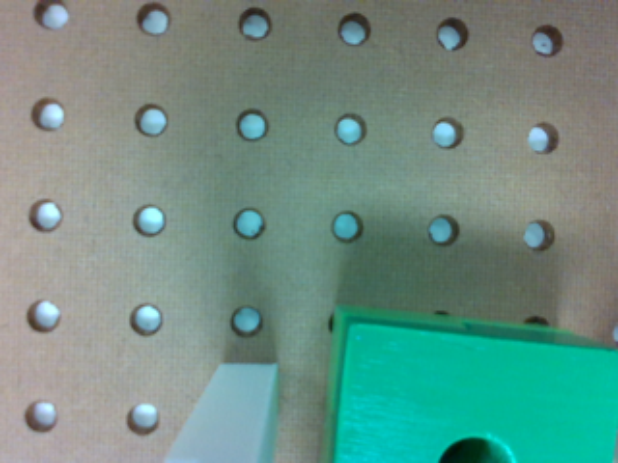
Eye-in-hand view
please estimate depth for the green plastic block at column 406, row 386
12.4 centimetres
